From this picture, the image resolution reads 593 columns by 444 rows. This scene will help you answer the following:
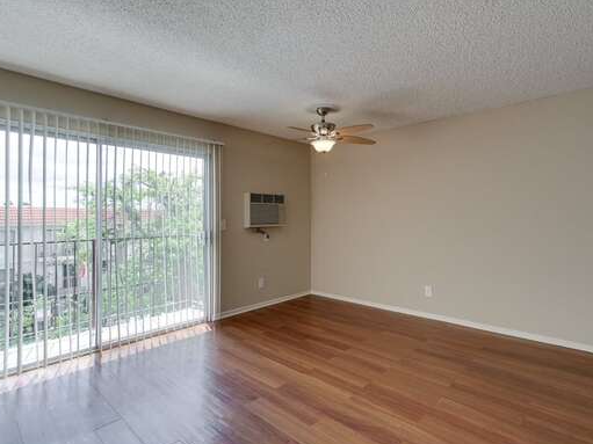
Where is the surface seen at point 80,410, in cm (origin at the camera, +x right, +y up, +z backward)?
(-144, -126, -214)

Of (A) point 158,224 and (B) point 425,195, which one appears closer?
(A) point 158,224

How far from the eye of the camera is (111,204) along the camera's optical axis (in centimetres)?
315

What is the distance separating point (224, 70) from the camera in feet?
8.75

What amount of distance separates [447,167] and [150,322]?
386cm

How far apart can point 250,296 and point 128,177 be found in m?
2.21

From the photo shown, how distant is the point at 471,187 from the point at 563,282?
1.28m

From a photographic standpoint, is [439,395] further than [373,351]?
No

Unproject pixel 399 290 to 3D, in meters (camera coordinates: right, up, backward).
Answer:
(1.37, -0.91, -4.43)

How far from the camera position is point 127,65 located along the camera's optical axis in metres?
2.56

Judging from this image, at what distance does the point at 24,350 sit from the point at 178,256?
1.53 metres

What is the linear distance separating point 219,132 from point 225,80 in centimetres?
133

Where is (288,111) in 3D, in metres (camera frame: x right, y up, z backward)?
(-0.10, 1.27, -3.74)

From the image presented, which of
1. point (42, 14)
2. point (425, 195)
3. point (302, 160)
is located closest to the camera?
point (42, 14)

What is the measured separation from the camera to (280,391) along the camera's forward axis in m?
2.43

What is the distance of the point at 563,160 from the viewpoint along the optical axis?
3312mm

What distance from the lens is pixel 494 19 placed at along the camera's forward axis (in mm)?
2044

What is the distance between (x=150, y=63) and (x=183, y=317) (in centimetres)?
268

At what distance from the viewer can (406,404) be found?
90.2 inches

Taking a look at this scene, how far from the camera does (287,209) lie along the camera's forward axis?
5.02 meters

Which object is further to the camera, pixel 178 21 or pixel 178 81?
pixel 178 81

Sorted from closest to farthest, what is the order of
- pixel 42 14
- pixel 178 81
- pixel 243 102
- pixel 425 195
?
pixel 42 14, pixel 178 81, pixel 243 102, pixel 425 195

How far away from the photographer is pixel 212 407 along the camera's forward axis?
2.22 metres
